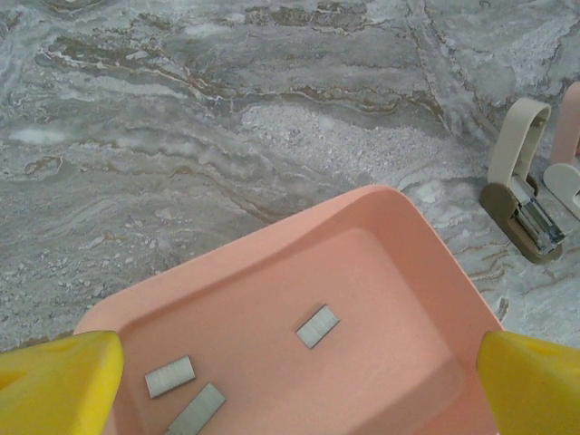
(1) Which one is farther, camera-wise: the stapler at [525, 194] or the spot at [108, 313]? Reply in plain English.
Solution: Looks like the stapler at [525, 194].
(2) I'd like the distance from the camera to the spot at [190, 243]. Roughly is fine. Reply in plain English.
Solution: It's roughly 218 mm from the lens.
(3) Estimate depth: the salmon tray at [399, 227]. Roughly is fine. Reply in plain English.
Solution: About 212 mm.
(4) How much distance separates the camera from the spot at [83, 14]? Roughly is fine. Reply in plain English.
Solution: Roughly 290 mm from the viewpoint.
